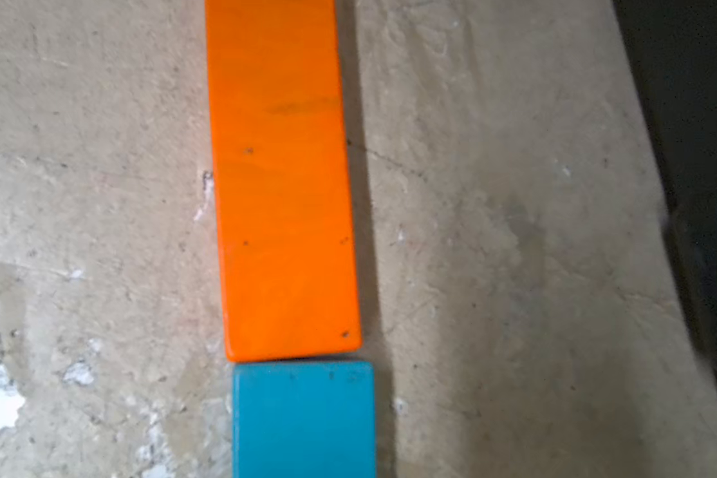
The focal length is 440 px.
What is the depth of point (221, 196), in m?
0.090
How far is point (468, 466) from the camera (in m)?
0.107
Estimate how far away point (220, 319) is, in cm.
10.2
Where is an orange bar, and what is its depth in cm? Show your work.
Pixel: (275, 77)
Endpoints: (212, 142), (344, 132)
Span in pixels = √((344 - 212)² + (142 - 132)²) = 132 px
Actual span ≈ 2.8 cm
Depth = focal length × actual span / span in pixels = 440 × 2.8 / 132 = 9.3 cm
